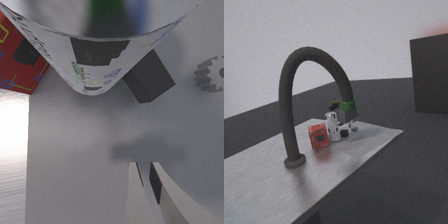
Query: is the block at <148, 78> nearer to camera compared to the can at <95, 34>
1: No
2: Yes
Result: 1
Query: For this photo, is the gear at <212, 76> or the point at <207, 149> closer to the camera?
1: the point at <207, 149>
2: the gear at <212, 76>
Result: 2
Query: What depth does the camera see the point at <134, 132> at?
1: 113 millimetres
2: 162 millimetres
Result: 2
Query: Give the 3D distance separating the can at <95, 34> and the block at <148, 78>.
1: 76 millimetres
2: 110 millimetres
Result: 2
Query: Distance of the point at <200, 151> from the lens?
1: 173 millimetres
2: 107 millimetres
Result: 1
